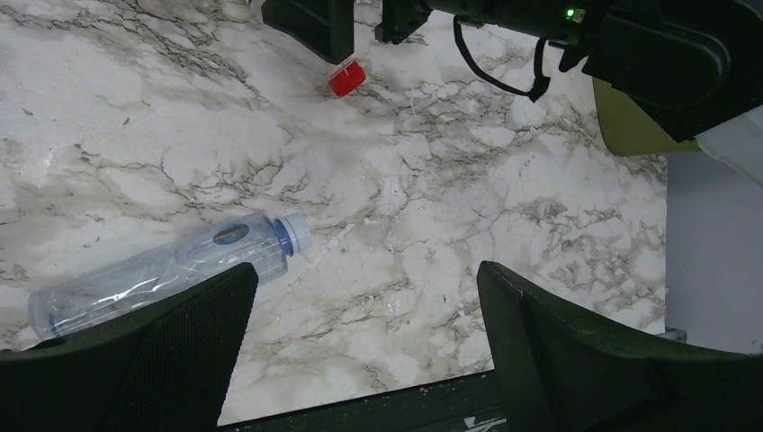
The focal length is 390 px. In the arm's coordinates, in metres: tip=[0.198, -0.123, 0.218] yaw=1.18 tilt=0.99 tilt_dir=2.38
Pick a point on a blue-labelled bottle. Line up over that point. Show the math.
Blue-labelled bottle: at (70, 306)
Spot straight below the gripper: (264, 248)
Offset right in the picture ≈ -0.119 m
Offset up in the picture ≈ -0.033 m
Picture right, in the arm's axes = (cos(yaw), sin(yaw)) = (cos(1.18), sin(1.18)) = (0.381, 0.925)
Picture up, in the arm's axes = (-sin(yaw), cos(yaw)) = (-0.925, 0.381)
Move = offset right × picture right + offset up × picture up = -0.119 × (0.381, 0.925) + (-0.033) × (-0.925, 0.381) = (-0.015, -0.123) m
Goal = tip + move = (0.198, -0.123) + (-0.015, -0.123) = (0.183, -0.246) m
Distance to move = √((-0.015)² + (-0.123)²) = 0.124 m
Lined up already (within 0.02 m)? 0.124 ≥ 0.02, so no
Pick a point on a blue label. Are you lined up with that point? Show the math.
Blue label: at (234, 233)
Spot straight below the gripper: (264, 248)
Offset right in the picture ≈ -0.017 m
Offset up in the picture ≈ 0.012 m
Picture right, in the arm's axes = (cos(yaw), sin(yaw)) = (cos(1.18), sin(1.18)) = (0.381, 0.925)
Picture up, in the arm's axes = (-sin(yaw), cos(yaw)) = (-0.925, 0.381)
Move = offset right × picture right + offset up × picture up = -0.017 × (0.381, 0.925) + 0.012 × (-0.925, 0.381) = (-0.018, -0.011) m
Goal = tip + move = (0.198, -0.123) + (-0.018, -0.011) = (0.180, -0.134) m
Distance to move = √((-0.018)² + (-0.011)²) = 0.021 m
Lined up (within 0.02 m)? 0.021 ≥ 0.02, so no
